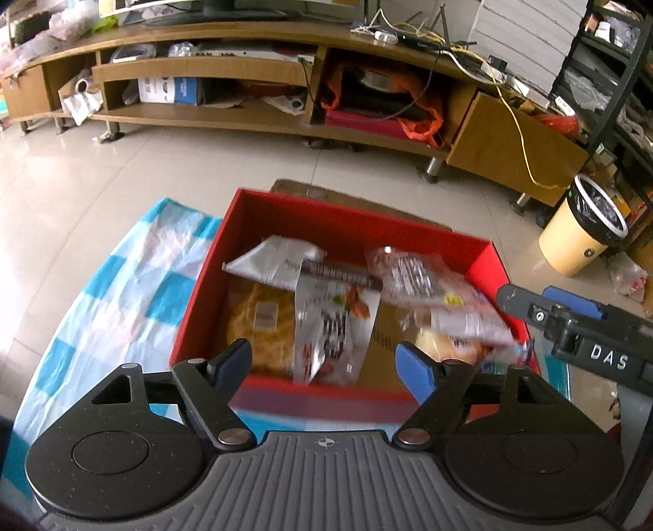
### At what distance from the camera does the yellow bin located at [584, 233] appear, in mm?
The camera is 669 millimeters from the yellow bin located at [584, 233].

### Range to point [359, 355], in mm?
The camera is 203 millimeters from point [359, 355].

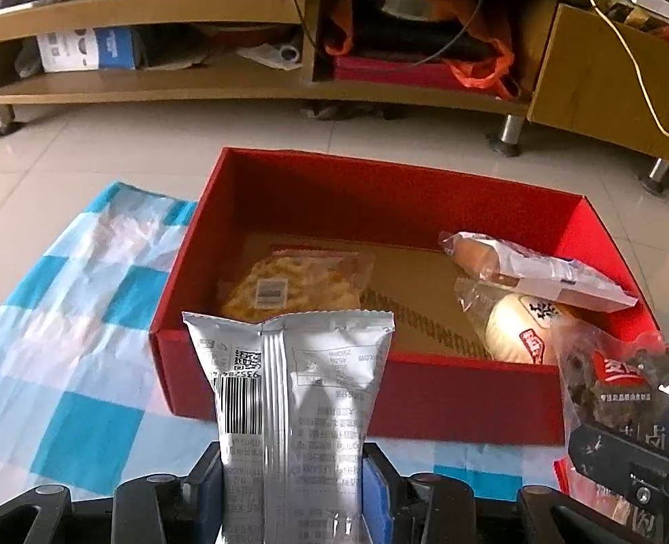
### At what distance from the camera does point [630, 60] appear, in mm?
The camera is 727 millimeters from point [630, 60].

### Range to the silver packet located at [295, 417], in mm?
The camera is 136 millimeters from the silver packet located at [295, 417].

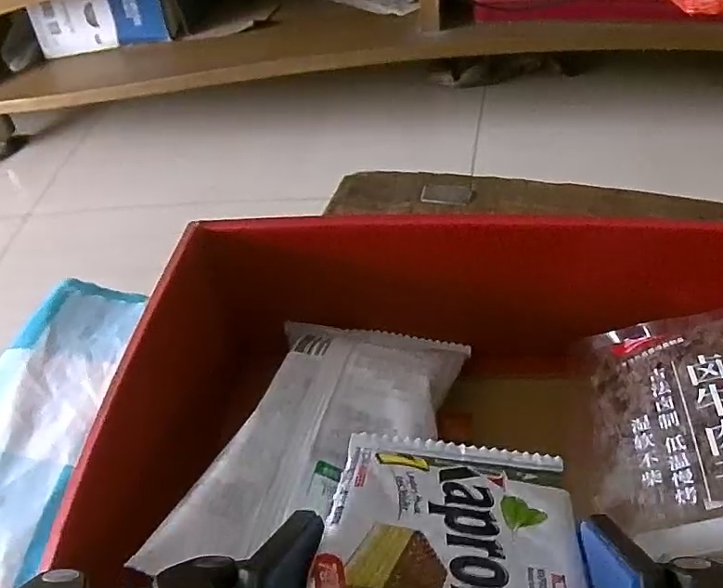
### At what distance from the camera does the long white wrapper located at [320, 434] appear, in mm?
The camera is 191 millimeters from the long white wrapper located at [320, 434].

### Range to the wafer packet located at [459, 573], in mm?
The camera is 130 millimeters from the wafer packet located at [459, 573].

